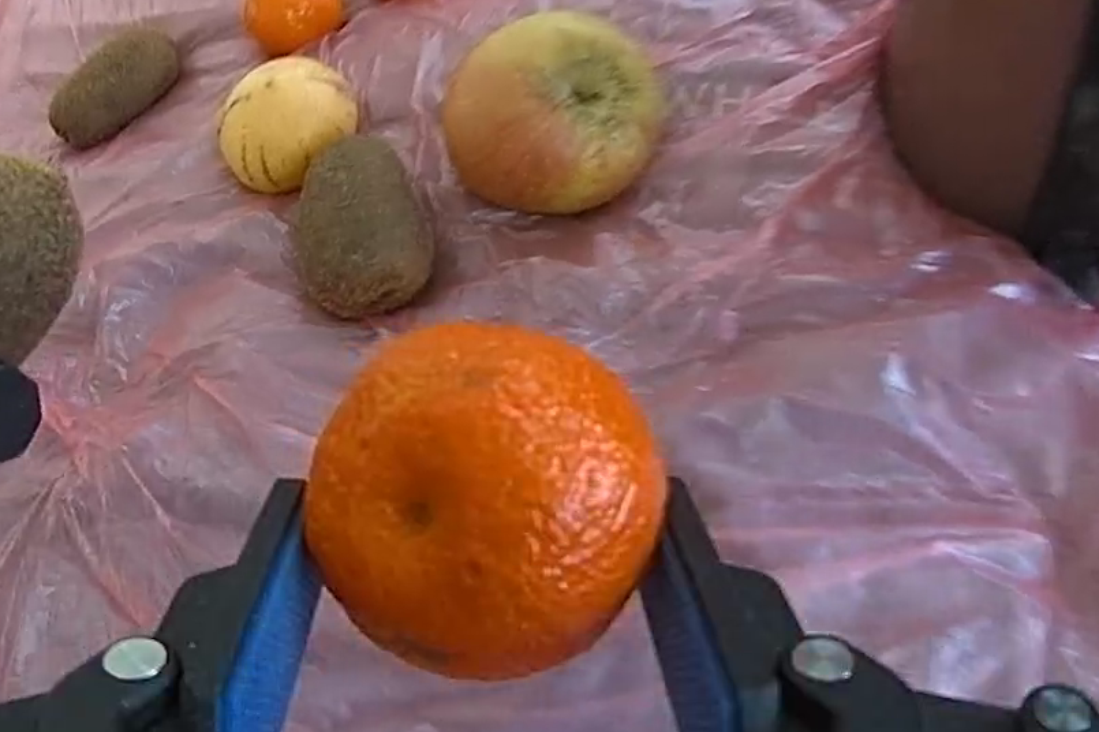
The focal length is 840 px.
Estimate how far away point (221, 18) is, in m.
0.380
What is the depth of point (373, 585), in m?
0.093
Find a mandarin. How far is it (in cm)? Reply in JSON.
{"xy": [486, 497], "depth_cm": 9.0}
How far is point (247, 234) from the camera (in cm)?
29.5
